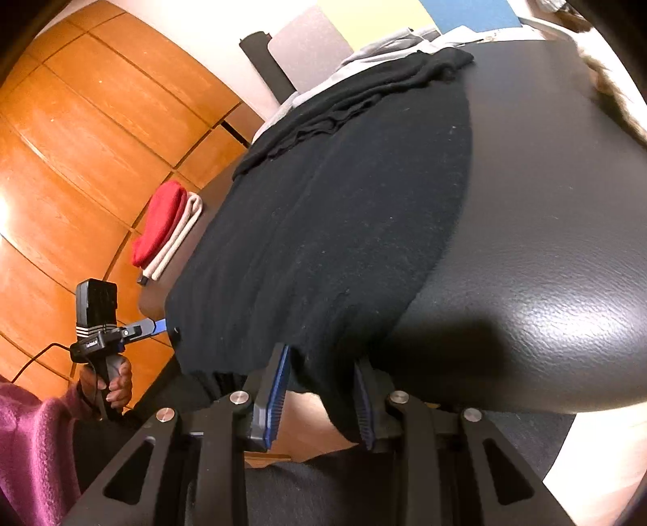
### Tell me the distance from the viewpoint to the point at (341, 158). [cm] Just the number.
20.4

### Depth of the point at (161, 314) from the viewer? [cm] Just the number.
43.8

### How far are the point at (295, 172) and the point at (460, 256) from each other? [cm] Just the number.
21.2

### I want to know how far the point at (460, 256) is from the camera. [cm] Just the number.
11.2

